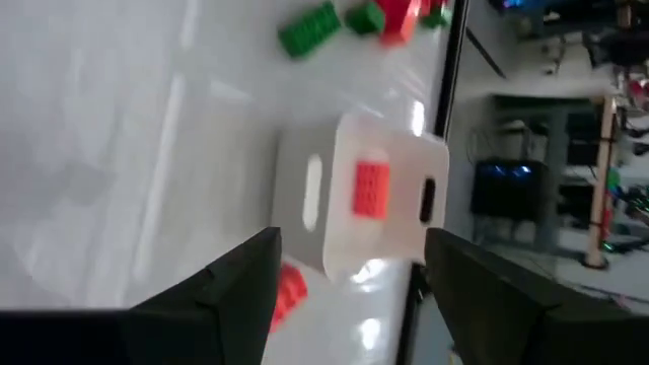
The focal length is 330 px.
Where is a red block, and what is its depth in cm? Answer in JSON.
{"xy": [372, 172], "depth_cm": 38.0}
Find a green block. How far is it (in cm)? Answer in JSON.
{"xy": [309, 29], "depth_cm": 30.7}
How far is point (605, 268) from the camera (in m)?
2.600
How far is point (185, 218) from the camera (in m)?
0.258
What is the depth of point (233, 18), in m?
0.273
